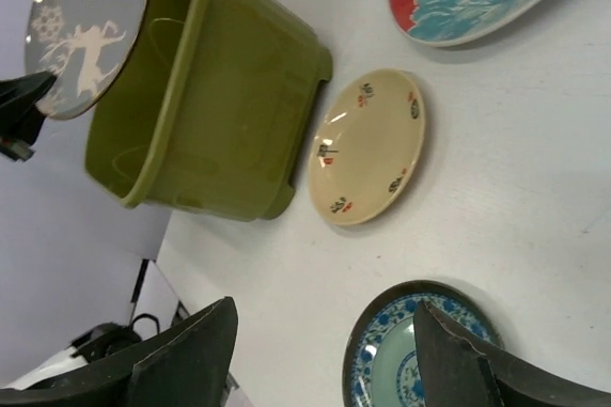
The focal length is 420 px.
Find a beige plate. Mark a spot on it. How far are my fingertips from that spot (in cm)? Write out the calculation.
Where the fingertips would meet: pixel (324, 309), depth ≈ 14.9 cm
Beige plate: pixel (371, 134), depth ≈ 40.8 cm
Ahead = object depth − fingertip depth = 40.8 − 14.9 = 25.9 cm
Right of the fingertips ≈ 3.5 cm
Down from the fingertips ≈ -14.2 cm
Distance = √(ahead² + right² + down²) = √(25.9² + 3.5² + (-14.2)²) = 29.7 cm
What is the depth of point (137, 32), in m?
0.38
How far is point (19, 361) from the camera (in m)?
0.78
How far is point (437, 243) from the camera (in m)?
0.33
